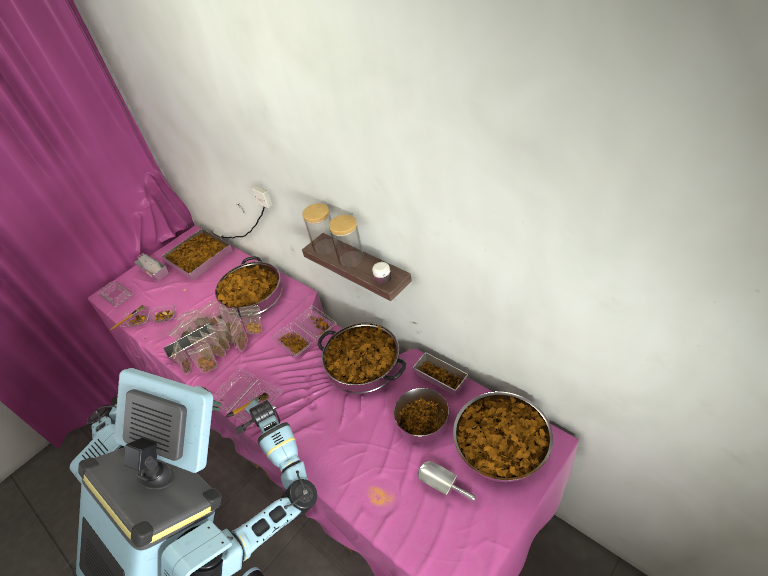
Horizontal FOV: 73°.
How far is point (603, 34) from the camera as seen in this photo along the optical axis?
0.965 meters

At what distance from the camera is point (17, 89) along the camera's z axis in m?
2.204

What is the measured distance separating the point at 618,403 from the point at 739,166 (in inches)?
33.87

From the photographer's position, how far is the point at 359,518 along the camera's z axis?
5.655 ft

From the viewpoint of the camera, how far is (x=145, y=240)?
9.537 feet

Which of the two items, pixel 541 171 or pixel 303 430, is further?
pixel 303 430

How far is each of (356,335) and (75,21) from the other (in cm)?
180.4

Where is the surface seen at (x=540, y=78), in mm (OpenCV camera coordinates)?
(330, -441, 1100)

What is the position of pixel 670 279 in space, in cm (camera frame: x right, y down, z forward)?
(65.7, -1.9, 119.7)

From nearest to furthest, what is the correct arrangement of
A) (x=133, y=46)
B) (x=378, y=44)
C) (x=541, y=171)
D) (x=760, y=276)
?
(x=760, y=276), (x=541, y=171), (x=378, y=44), (x=133, y=46)

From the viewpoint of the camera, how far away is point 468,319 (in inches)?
72.50

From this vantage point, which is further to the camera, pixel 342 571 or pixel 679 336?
pixel 342 571

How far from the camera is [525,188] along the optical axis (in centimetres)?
130.9

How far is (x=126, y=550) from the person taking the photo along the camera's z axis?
53.13 inches

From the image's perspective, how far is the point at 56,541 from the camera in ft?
8.545

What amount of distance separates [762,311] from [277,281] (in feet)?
6.481

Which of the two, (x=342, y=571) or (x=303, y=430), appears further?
(x=342, y=571)

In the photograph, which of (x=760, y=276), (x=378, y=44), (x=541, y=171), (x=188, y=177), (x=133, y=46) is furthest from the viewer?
(x=188, y=177)

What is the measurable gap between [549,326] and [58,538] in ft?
8.618

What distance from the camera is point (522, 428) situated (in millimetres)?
1737

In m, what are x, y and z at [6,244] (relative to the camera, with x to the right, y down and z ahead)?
(-1.731, -0.199, 2.395)

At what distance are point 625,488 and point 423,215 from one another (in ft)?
3.974

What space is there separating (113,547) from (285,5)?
1553 mm
